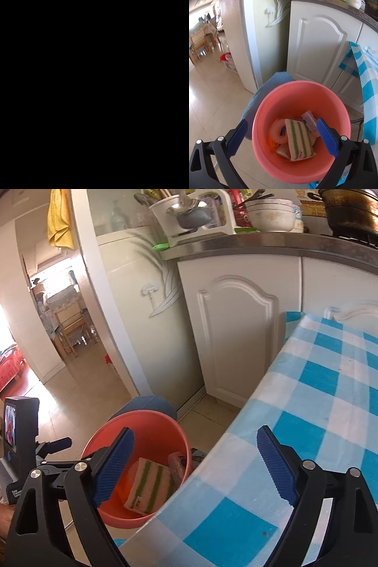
Q: In this picture, how far from the camera is the blue-and-white checked cloth near column 341, row 409? Give it in mm.
A: Its depth is about 154 millimeters.
Q: In this picture, how far from the camera is the bucket near column 149, row 424? Give it in mm.
A: Its depth is about 352 millimeters.
Q: In this picture, how far from the camera is the striped packet near column 149, row 485? Give it in mm.
A: Its depth is about 321 millimeters.
